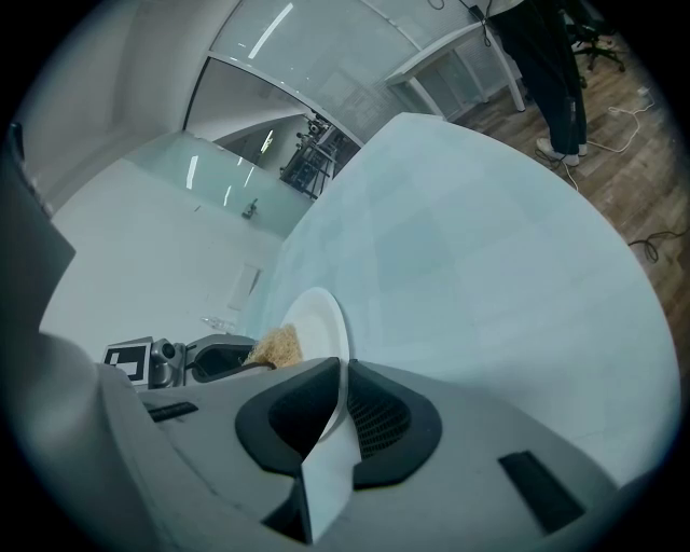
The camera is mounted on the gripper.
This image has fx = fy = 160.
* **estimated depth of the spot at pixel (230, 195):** 45.6 inches
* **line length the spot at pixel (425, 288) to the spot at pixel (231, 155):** 86.4 inches
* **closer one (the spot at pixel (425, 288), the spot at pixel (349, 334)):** the spot at pixel (425, 288)
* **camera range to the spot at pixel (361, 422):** 3.0 inches
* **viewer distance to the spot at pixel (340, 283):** 6.2 inches
